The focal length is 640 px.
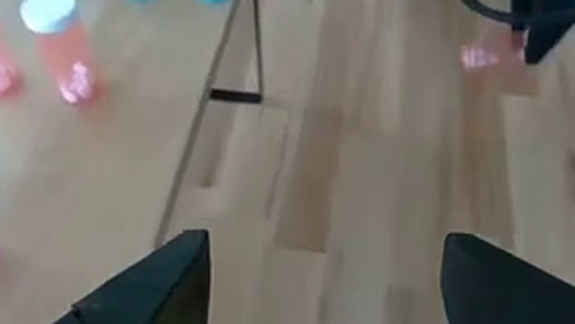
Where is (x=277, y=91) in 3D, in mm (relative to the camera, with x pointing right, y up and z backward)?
(-9, 61, -551)

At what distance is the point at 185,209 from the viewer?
0.482 metres

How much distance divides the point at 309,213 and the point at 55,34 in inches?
9.20

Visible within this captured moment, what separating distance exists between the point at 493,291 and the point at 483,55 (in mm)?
510

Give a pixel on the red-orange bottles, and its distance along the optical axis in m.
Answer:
(61, 46), 0.316 m

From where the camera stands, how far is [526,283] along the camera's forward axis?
0.278 ft

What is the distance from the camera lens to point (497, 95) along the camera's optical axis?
1.774 feet

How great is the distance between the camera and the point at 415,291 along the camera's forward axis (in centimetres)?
43.6

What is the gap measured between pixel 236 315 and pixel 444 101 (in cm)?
25.2

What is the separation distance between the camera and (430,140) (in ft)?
1.684

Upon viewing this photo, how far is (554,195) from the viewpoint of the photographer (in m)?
0.478

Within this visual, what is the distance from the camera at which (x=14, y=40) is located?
15.06 inches

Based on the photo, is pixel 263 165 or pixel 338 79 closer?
pixel 263 165

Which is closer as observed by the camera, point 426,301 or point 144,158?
point 144,158

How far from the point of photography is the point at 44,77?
0.362m

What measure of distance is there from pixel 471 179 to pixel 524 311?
0.425 meters

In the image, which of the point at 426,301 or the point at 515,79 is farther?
the point at 515,79

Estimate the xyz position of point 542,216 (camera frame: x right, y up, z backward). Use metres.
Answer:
(0.186, -0.040, -0.467)
